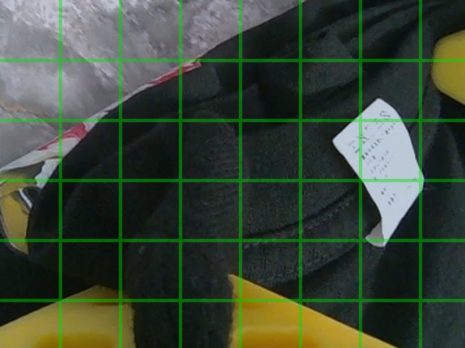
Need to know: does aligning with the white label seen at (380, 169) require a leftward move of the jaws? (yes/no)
no
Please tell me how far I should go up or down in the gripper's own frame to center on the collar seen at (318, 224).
up: 0.3 inches
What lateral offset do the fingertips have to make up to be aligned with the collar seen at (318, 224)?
right: 1.1 inches
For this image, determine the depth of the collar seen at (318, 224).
4.1 inches
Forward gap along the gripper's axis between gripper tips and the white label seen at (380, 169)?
1.2 inches
